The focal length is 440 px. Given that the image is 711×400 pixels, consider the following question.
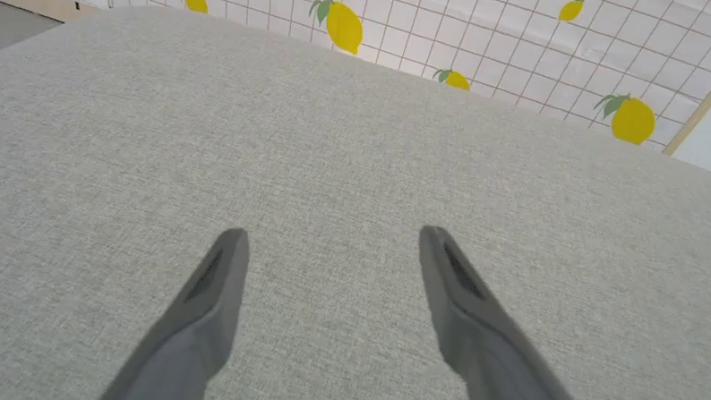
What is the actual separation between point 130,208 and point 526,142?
0.28 meters

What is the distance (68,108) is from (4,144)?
4.5 centimetres

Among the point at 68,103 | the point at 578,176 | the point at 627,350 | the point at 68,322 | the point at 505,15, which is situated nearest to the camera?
the point at 68,322

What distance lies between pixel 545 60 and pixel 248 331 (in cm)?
83.9

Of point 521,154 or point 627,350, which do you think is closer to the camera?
point 627,350

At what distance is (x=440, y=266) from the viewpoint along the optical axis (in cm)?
9.7

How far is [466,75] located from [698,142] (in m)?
0.58

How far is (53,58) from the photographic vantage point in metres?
0.30

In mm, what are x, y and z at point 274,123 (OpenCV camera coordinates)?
(-52, -49, 280)

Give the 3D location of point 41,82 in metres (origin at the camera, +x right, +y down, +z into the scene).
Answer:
(-0.207, -0.078, 0.272)

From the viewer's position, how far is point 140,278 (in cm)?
17.6

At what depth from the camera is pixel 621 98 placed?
852mm

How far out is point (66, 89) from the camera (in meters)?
0.27

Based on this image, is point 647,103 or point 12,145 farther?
point 647,103

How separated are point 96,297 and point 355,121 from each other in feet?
0.64

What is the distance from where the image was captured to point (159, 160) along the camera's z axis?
0.758ft

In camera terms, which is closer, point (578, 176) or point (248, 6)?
point (578, 176)

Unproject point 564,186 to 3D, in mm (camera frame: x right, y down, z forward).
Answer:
(137, -9, 299)

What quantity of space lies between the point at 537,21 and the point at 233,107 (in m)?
0.71

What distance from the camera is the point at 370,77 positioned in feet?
1.24

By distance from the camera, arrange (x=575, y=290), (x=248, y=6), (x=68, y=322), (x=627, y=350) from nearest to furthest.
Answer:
(x=68, y=322), (x=627, y=350), (x=575, y=290), (x=248, y=6)

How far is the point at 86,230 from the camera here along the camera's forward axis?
18.7 centimetres

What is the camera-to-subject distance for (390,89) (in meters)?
0.36
